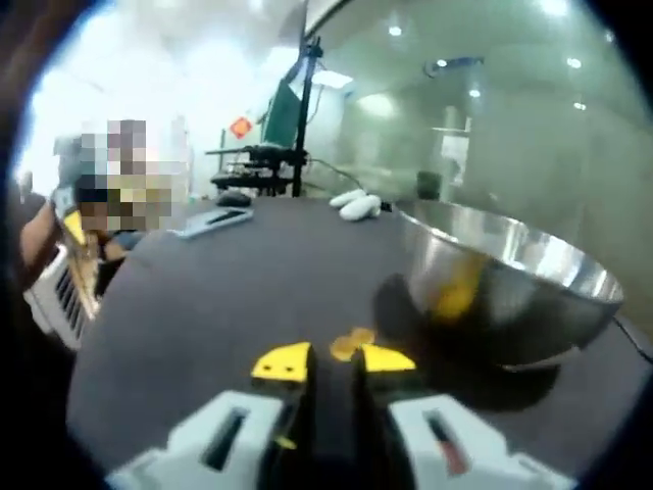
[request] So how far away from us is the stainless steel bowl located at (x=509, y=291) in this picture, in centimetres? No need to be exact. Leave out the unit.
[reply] 6
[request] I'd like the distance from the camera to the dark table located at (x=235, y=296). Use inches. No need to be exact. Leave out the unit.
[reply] 6
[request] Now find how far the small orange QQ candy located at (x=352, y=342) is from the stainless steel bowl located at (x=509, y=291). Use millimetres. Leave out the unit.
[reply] 101
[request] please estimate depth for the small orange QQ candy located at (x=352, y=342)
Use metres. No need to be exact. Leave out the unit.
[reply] 0.13
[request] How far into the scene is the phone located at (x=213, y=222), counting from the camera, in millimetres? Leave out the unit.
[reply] 323
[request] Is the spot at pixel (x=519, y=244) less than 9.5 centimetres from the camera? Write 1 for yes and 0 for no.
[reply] 0
